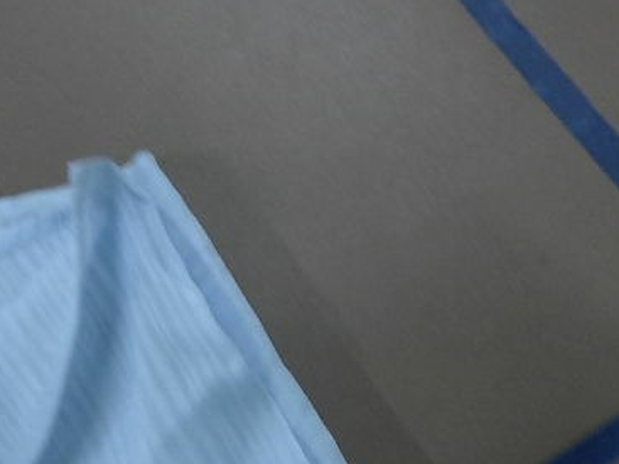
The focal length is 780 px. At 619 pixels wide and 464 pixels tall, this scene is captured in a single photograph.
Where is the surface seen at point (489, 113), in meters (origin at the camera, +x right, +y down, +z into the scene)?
(0.054, -0.035, 0.243)

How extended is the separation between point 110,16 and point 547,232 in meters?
0.16

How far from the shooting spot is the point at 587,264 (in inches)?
9.00

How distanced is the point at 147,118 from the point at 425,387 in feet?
0.41

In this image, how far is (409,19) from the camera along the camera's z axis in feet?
0.83

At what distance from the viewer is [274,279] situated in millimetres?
241

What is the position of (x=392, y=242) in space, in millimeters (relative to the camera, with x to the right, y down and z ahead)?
(25, 3, 238)

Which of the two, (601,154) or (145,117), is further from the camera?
(145,117)

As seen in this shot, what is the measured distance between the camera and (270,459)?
21.6 centimetres

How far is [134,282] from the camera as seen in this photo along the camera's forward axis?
9.51 inches

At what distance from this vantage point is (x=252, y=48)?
259 mm

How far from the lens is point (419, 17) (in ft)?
0.83

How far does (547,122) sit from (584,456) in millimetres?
97

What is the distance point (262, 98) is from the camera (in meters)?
0.26

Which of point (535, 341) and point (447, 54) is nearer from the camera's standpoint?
point (535, 341)

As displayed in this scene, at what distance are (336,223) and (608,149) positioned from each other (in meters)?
0.08

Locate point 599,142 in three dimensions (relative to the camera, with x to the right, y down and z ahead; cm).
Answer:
(8.5, -2.6, 23.6)

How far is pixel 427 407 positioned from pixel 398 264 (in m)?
0.04

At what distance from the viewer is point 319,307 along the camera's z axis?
0.24 metres

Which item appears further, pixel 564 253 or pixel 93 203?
pixel 93 203

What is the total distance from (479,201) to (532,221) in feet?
0.05
